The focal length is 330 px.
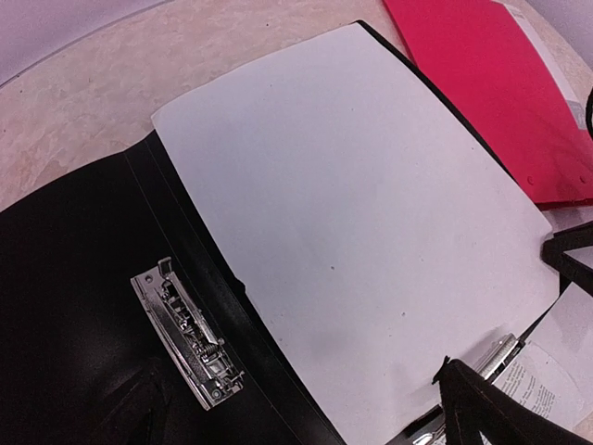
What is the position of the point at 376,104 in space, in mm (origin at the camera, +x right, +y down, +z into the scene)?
(64, -96, 249)

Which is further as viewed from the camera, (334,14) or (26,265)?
(334,14)

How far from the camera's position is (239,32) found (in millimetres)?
301

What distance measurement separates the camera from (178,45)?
29.2 cm

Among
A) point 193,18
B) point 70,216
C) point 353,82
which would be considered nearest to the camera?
point 70,216

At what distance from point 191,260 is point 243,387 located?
3.56 inches

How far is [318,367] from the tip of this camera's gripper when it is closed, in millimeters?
107

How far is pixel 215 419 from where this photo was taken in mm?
173

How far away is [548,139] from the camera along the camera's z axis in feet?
0.842

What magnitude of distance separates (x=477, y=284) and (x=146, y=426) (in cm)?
21.4

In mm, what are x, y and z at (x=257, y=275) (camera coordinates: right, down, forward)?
(-26, 34, 211)

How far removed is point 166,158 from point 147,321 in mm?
124

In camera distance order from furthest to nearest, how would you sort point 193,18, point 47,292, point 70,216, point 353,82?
point 193,18 → point 353,82 → point 70,216 → point 47,292

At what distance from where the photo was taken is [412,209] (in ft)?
0.737

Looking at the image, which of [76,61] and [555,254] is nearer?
[555,254]

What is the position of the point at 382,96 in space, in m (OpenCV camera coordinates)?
(0.070, -0.104, 0.251)

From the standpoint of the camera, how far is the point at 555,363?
0.200 m

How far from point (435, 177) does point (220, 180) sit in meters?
0.160

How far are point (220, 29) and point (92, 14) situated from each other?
190 mm

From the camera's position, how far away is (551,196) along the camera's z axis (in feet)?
0.767

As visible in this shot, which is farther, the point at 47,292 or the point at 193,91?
the point at 193,91

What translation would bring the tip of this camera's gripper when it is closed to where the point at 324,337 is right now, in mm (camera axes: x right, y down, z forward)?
(16, 22, 105)

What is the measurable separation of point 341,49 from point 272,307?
225 millimetres

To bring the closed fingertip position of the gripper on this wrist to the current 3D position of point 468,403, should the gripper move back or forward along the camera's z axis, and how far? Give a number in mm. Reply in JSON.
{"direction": "back", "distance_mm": 20}

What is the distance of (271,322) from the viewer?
201mm

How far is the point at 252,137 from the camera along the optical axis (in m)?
0.241

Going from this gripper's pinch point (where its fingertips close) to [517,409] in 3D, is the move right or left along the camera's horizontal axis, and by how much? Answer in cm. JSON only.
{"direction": "right", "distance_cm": 5.3}
